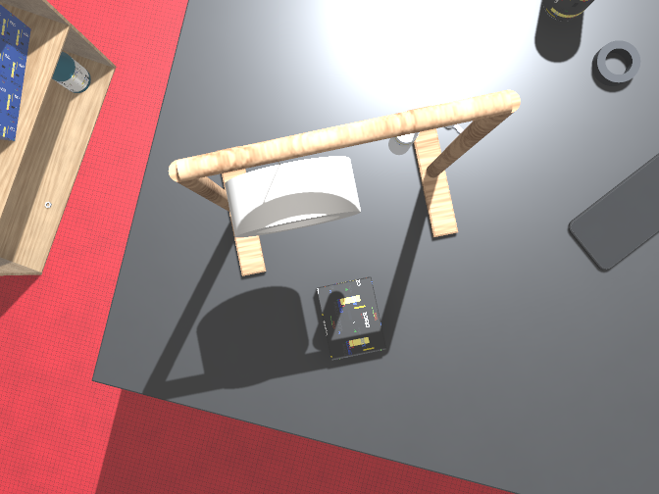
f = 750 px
Operator: Distance from the box located at (351, 319) to the phone located at (634, 210)?
(1) 19.4 centimeters
(2) 36.8 centimeters
Robot: 2
Operator: Work out how far the box located at (351, 319) is from the camera's viewpoint.
(1) 330.2 centimeters
(2) 90.9 centimeters
(3) 173.2 centimeters
Robot: 2
Operator: What distance separates the point at (7, 377) from the point at (598, 246)?
(1) 86.9 centimeters
(2) 134.5 centimeters
Robot: 2
